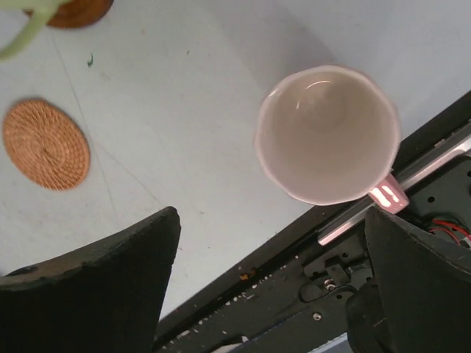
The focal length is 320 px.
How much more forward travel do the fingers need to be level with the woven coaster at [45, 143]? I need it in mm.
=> Approximately 159 mm.
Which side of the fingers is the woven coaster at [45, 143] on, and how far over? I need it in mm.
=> About 241 mm left.
